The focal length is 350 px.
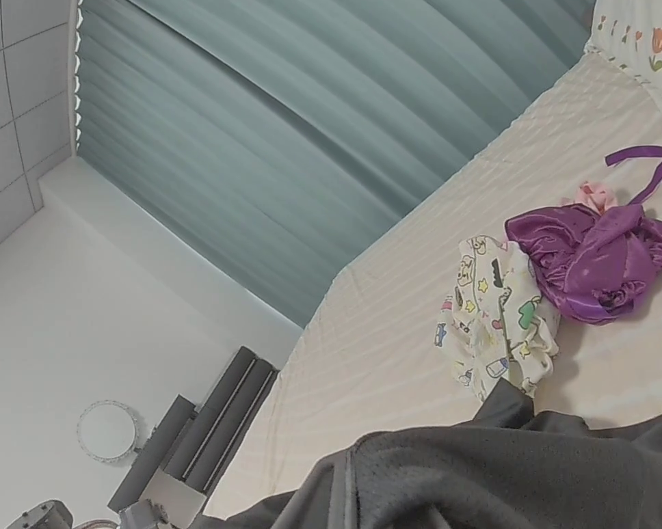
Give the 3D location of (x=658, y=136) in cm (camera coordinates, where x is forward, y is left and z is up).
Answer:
(42.6, -53.4, 21.5)

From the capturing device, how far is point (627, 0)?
53.4cm

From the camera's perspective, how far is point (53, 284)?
269.1 centimetres

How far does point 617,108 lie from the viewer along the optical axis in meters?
0.573

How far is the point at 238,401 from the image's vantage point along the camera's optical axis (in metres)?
2.755

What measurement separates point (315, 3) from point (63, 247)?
9.821 feet

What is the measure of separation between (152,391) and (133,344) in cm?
43.4

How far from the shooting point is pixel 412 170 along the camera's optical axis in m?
1.806

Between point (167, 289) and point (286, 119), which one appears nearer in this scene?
point (286, 119)

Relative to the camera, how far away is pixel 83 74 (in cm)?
220.9

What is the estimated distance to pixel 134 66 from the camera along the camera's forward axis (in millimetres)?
1998

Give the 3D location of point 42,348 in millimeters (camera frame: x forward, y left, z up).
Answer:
(2443, 2413, -681)

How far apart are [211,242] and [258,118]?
1.347 meters

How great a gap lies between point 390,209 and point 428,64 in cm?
80.2

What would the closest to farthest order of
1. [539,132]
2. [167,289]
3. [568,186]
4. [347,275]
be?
[568,186], [539,132], [347,275], [167,289]

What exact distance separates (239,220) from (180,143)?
2.298 feet

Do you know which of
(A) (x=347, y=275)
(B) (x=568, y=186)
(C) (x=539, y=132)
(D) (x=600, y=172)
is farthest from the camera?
(A) (x=347, y=275)

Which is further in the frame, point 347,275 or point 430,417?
point 347,275

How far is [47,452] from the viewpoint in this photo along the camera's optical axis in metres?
2.123

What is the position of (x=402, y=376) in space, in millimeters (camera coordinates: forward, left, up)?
(712, -149, -235)

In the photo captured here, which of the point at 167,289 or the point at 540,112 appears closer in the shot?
the point at 540,112

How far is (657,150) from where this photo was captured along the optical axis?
400mm

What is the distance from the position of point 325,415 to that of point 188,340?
2.515 metres
